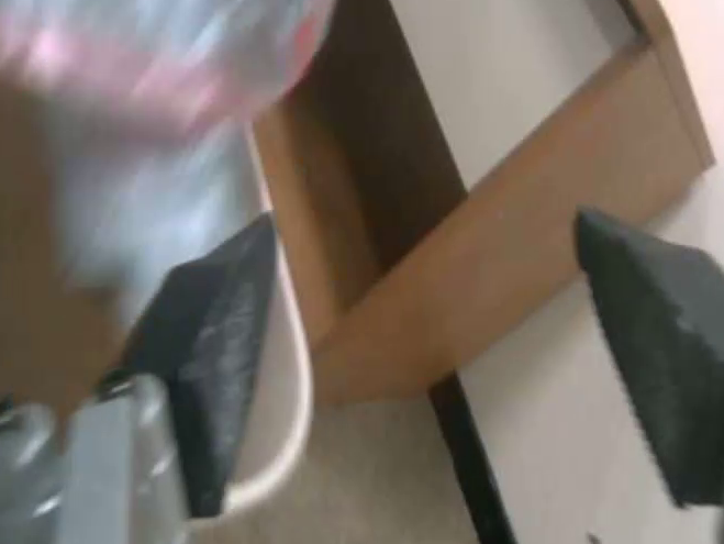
[request] Estimate how far from the lens the spot at pixel (494, 123) is. Report lengths in centimeters. No need to be exact.
[reply] 41 centimeters.
[request] the spot at pixel (501, 401) further than 35 centimeters from cam
Write 1 for yes and 0 for no.
[reply] 1
[request] Please tell me the depth of the spot at pixel (310, 99) as seen from the camera. Report lengths in centimeters. No need to be exact.
[reply] 75 centimeters.
